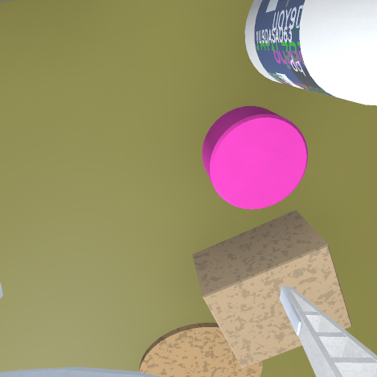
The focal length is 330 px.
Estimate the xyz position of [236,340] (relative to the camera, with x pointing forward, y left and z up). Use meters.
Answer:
(0.188, -0.028, -0.088)

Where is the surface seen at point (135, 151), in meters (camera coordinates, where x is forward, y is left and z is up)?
(0.177, 0.029, 0.020)

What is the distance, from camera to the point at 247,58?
166 millimetres

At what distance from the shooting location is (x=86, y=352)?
0.757 ft

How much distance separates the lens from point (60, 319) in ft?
0.709

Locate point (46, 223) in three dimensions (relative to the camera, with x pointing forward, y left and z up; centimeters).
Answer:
(18.7, 8.4, -2.0)

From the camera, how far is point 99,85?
161 mm

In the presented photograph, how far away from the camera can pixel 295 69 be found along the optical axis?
0.120 metres

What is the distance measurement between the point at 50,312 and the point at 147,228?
0.091 meters

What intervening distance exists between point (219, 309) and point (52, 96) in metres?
0.141

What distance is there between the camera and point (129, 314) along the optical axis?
22.2 centimetres

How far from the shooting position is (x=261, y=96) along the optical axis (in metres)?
0.174

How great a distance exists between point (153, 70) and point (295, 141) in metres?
0.077

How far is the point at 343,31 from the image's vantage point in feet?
0.298

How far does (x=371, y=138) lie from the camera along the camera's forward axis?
0.192 m
